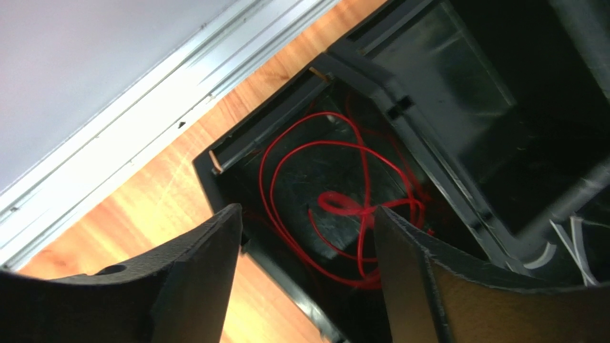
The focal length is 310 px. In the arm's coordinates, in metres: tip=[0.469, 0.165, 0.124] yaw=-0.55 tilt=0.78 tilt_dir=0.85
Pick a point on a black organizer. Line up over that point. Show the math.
Black organizer: at (286, 107)
Where the gripper would land: (287, 183)
Offset right in the image ≈ -0.004 m
Offset up in the image ≈ 0.057 m
Image right, in the arm's axes = (cos(yaw), sin(yaw)) = (cos(-0.55), sin(-0.55)) = (0.853, -0.523)
Image up, in the arm's axes = (-sin(yaw), cos(yaw)) = (0.523, 0.853)
Move = offset right × image right + offset up × image up = -0.004 × (0.853, -0.523) + 0.057 × (0.523, 0.853) = (0.026, 0.051) m
Target = tip + move = (0.469, 0.165) + (0.026, 0.051) = (0.495, 0.216) m
Length of the move = √(0.026² + 0.051²) = 0.057 m
Already lined up (within 0.02 m)? 0.057 ≥ 0.02, so no
